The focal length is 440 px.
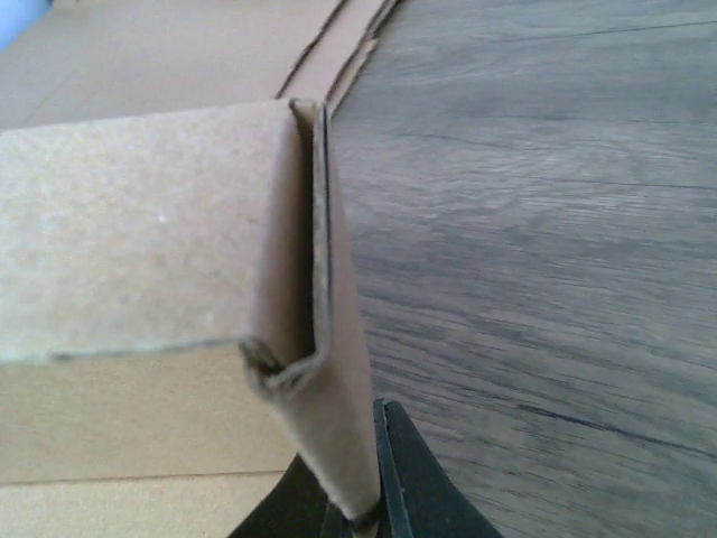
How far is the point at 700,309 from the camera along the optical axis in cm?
15.9

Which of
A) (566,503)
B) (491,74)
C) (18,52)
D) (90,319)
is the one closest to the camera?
(90,319)

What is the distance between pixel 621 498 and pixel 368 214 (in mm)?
163

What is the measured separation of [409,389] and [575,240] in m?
0.10

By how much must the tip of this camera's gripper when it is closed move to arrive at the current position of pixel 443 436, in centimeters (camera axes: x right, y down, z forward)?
(3.1, 2.9, 6.9)

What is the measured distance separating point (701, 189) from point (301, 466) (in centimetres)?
20.6

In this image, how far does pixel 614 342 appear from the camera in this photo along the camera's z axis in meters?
0.16

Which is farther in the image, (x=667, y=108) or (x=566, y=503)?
(x=667, y=108)

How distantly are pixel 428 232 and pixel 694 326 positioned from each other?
11.3cm

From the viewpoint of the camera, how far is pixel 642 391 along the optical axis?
151 millimetres

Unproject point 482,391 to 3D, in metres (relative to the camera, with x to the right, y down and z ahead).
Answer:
(0.049, 0.047, 0.168)

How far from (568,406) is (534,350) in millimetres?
24

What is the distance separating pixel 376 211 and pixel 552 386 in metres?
0.12

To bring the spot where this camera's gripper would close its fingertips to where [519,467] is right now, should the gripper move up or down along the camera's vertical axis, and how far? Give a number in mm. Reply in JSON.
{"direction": "down", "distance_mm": 35}

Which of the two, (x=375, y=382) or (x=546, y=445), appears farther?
(x=375, y=382)

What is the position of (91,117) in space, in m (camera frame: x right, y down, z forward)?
(-0.247, -0.142, 0.404)

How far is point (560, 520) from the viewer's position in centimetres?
13.9

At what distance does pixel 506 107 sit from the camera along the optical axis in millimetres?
249

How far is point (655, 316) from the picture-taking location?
0.16 m

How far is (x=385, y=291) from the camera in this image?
0.21 metres

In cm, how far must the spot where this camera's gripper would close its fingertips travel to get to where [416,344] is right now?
9.6

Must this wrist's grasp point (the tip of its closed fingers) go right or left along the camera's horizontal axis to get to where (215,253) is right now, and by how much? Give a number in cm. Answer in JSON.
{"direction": "left", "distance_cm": 2.2}

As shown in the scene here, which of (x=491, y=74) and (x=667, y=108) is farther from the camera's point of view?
(x=491, y=74)

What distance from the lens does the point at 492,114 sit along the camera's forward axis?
249 millimetres

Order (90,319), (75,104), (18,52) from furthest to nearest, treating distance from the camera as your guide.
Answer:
(18,52), (75,104), (90,319)

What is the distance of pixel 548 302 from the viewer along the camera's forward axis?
0.18 m

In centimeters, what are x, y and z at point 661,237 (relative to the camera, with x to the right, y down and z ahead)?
(12.6, -1.3, 17.9)
